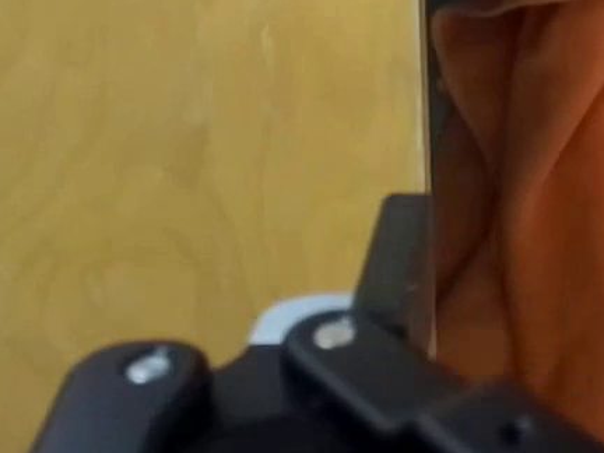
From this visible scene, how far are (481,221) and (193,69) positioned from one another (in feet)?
0.782

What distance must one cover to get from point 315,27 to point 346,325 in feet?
1.057

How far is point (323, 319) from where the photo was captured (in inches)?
4.71

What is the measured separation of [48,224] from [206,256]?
7.0 centimetres

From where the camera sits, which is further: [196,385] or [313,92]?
[313,92]

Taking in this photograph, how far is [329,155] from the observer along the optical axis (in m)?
0.442

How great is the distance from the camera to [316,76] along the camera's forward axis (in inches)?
17.05

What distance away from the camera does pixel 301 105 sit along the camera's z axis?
0.439 meters

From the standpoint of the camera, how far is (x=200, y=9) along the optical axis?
0.436 meters

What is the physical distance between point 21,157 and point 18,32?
5.4 cm

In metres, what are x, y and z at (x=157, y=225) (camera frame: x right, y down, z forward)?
(-0.061, -0.001, 0.469)

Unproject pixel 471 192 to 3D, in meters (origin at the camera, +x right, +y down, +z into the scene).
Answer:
(0.102, -0.020, 0.614)

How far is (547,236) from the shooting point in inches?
22.54

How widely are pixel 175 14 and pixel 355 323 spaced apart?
0.340 metres

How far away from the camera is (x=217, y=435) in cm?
11.4

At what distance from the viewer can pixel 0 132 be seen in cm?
47.3

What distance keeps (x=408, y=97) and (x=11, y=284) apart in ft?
0.648

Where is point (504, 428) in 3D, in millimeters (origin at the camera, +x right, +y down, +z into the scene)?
(18, 18, 92)

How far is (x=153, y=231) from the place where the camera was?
1.545 ft
